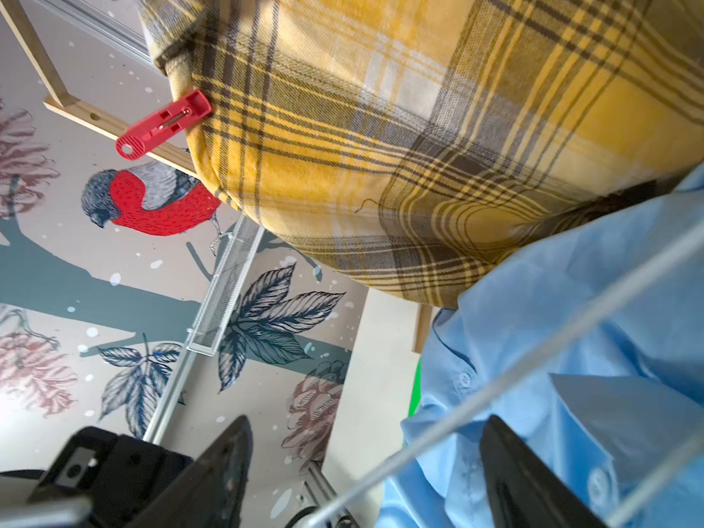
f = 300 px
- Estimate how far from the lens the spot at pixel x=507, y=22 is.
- I'd estimate 16.2 cm.
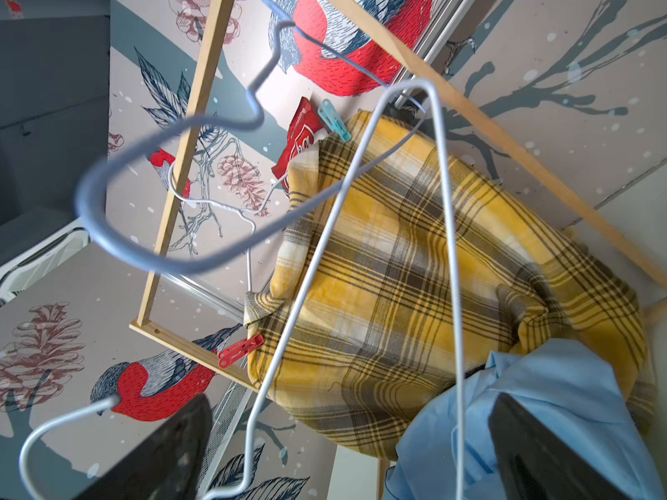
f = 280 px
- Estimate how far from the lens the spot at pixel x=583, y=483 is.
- I'd estimate 5.9 cm.
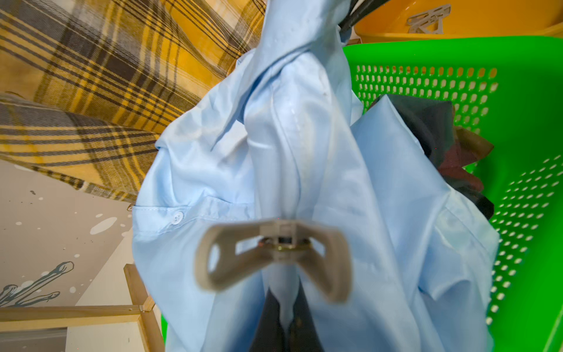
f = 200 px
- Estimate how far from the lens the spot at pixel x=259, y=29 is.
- I'd estimate 35.9 cm.
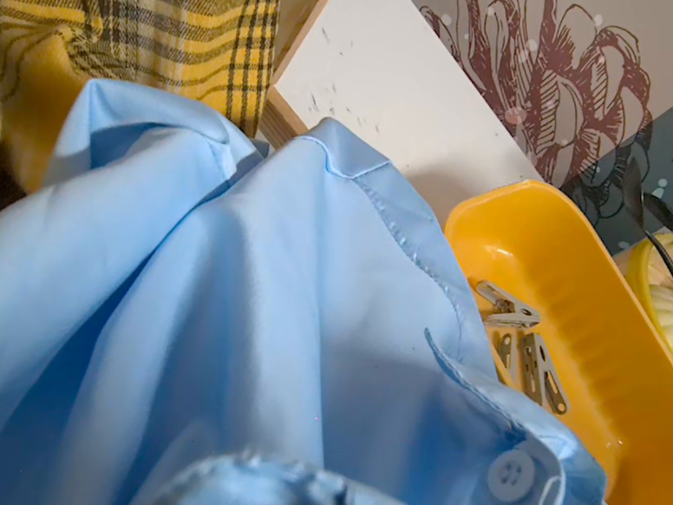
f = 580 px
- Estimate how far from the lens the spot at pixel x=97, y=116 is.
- I'd estimate 18.2 cm.
